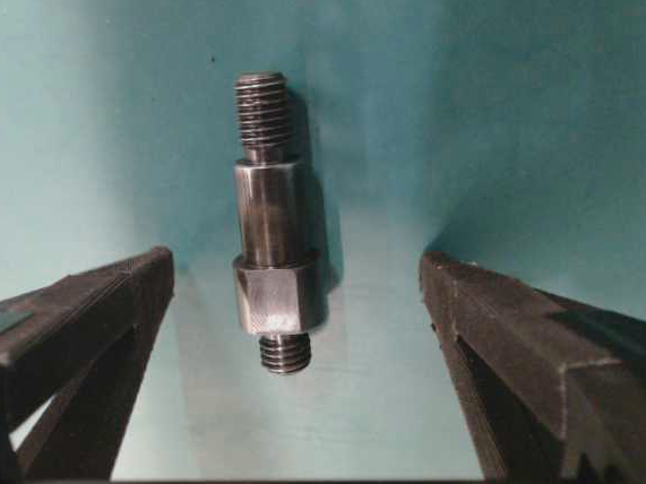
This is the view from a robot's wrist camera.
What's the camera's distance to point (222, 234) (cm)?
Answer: About 17.1 cm.
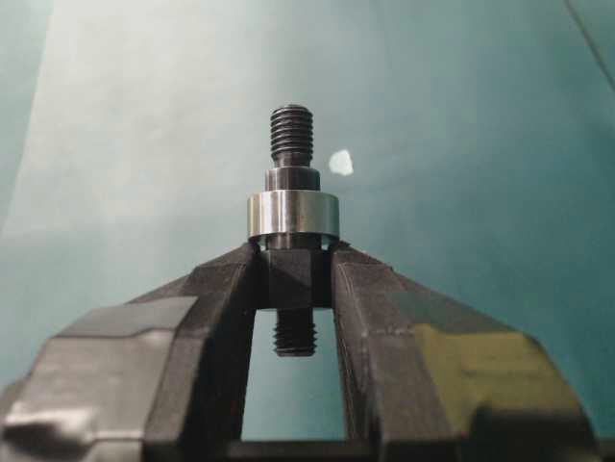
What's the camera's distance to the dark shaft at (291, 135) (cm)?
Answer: About 16.5 cm.
